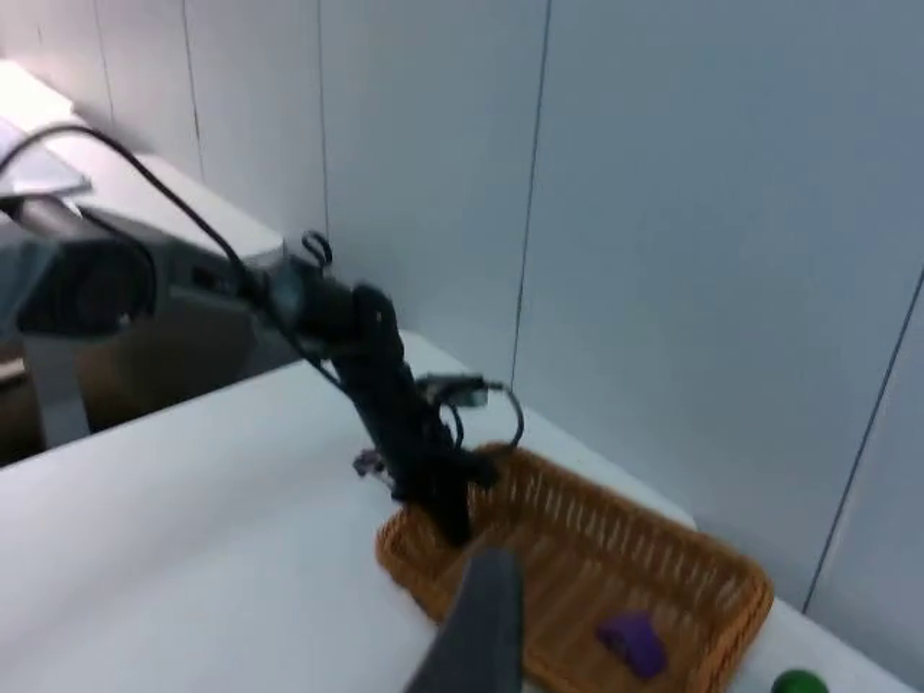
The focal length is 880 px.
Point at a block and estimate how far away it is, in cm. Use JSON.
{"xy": [631, 641], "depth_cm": 72.0}
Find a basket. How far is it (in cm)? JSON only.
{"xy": [693, 579], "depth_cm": 77.7}
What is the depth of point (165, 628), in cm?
74.9
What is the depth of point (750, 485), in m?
0.855
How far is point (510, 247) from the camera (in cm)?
100.9
